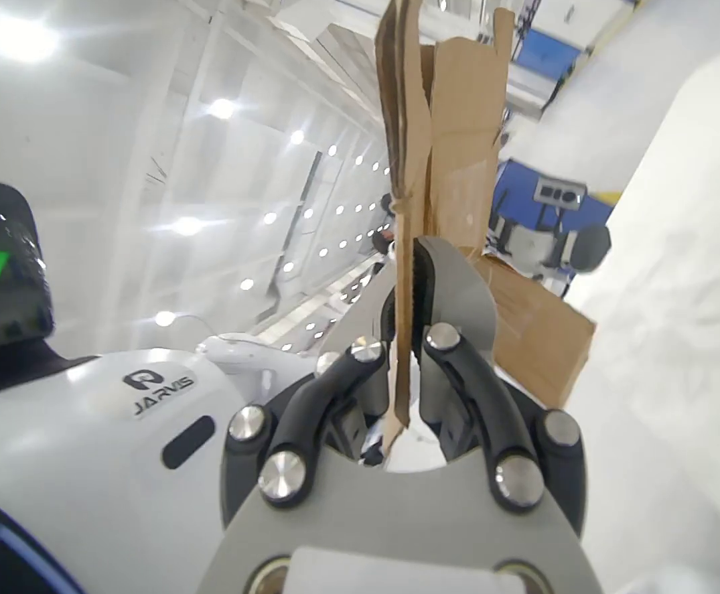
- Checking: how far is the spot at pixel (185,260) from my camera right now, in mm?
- Roughly 4851 millimetres
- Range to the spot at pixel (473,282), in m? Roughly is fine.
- Roughly 0.10 metres
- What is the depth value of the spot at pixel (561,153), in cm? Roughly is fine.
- Roughly 322 centimetres
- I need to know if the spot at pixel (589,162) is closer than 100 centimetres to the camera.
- No
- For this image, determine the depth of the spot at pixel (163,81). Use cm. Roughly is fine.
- Roughly 344 centimetres
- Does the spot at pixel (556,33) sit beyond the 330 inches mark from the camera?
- No
